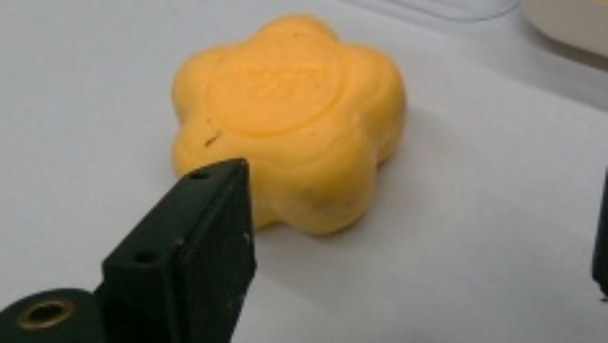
Prompt: What depth does the camera see the surface at [536, 253] at?
a) 59.3 centimeters
b) 14.2 centimeters
c) 29.0 centimeters
d) 121.4 centimeters
Response: b

Prompt: How far is the surface at [123, 289] from where the picture was taken?
a) 3.9 centimeters
b) 2.1 centimeters
c) 7.0 centimeters
d) 12.8 centimeters
Response: c

Prompt: Depth reading at the surface at [105, 211]?
a) 9.2 centimeters
b) 17.8 centimeters
Response: b

Prompt: Tell me the distance from the viewpoint to the surface at [450, 276].
a) 14.3 centimeters
b) 10.2 centimeters
Response: a

Prompt: distance camera the surface at [87, 331]
a) 12.6 centimeters
b) 6.6 centimeters
Response: b

